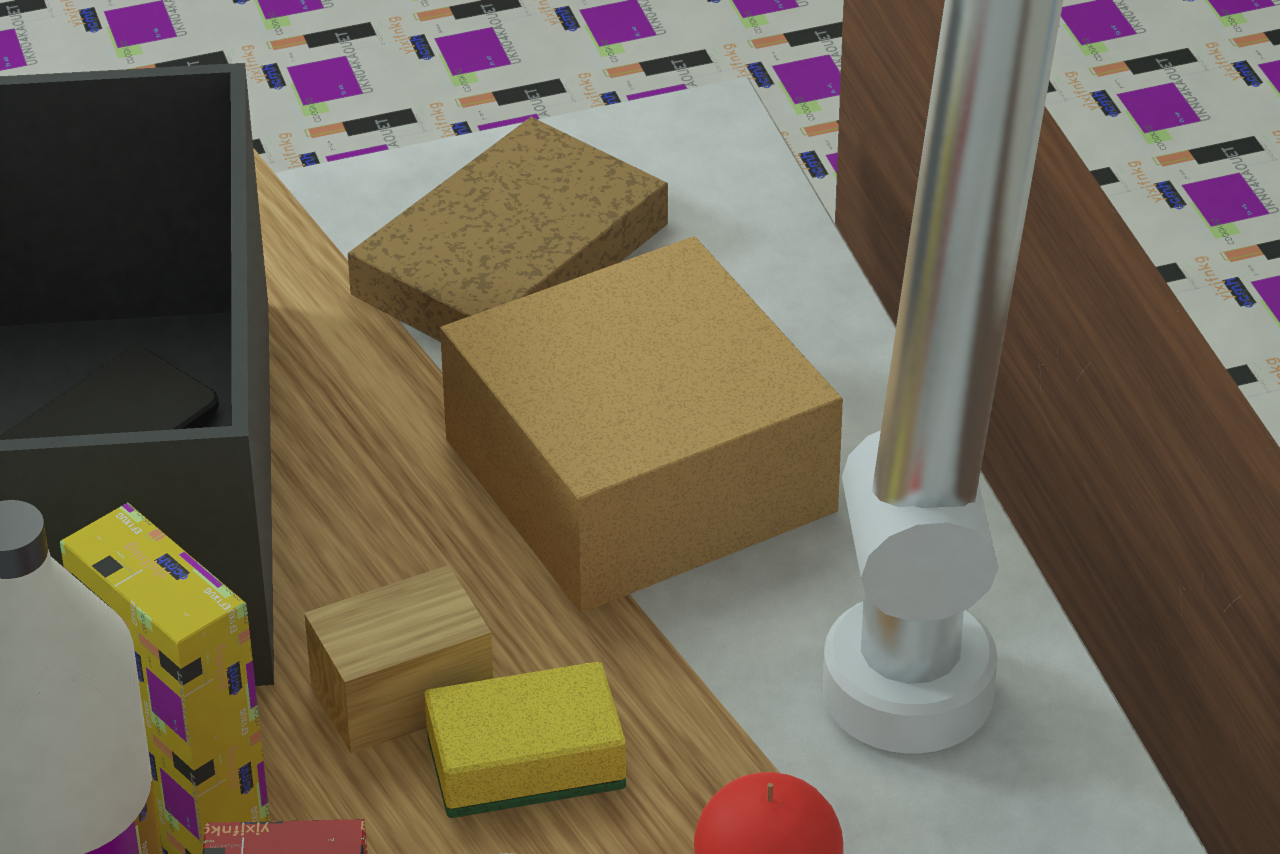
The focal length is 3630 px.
Q: Is pixel x=858, y=299 nearer to the camera than the block seen at x=394, y=654, or the other way round?
A: the block seen at x=394, y=654
Q: Which of these two is further from the camera: pixel x=887, y=60, the sponge seen at x=525, y=739?
A: pixel x=887, y=60
Q: Compute the depth of the box seen at x=641, y=421 in camera coordinates.
A: 1.87 metres
Q: How far is pixel x=141, y=556 from me, looking through this camera?
A: 1.66 metres
Q: Is pixel x=941, y=631 more distant from the camera than 4 metres? Reply YES or NO.
A: NO
